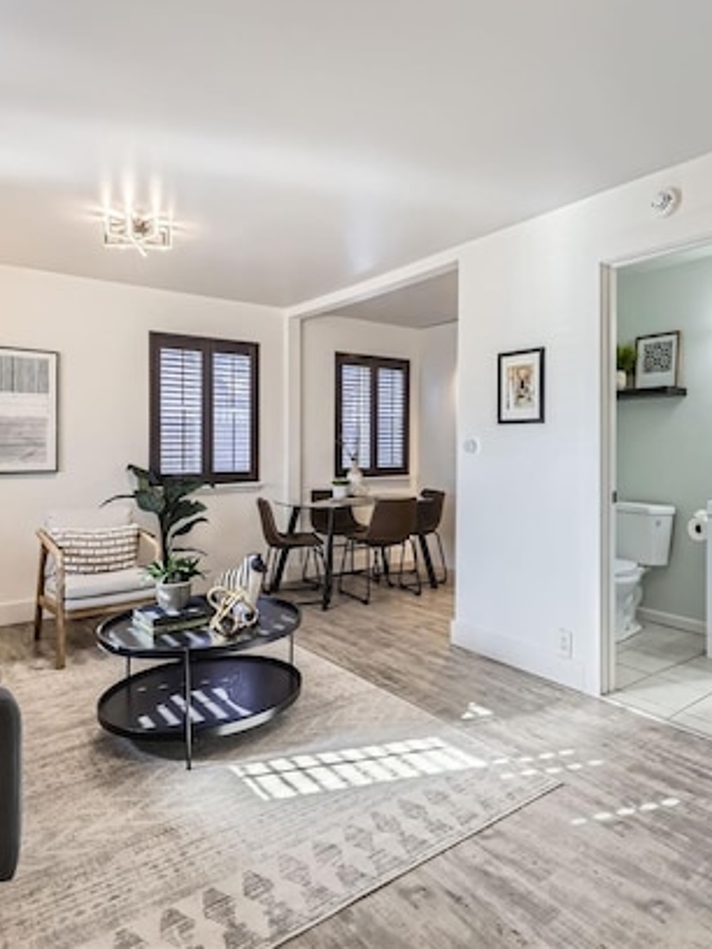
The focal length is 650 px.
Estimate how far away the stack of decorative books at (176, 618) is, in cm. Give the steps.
Opposite edges: (131, 621), (212, 613)
Actual span ≈ 34.6 cm
Span in the image = √((212 − 131)² + (621 − 613)²) = 81 px
Depth = focal length × actual span ÷ span in the image = 650 × 34.6 ÷ 81 = 277.7 cm
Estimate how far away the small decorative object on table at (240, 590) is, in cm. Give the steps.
Opposite edges: (246, 555), (232, 635)
Actual span ≈ 35.4 cm
Span in the image = √((246 − 232)² + (635 − 555)²) = 81 px
Depth = focal length × actual span ÷ span in the image = 650 × 35.4 ÷ 81 = 284.1 cm
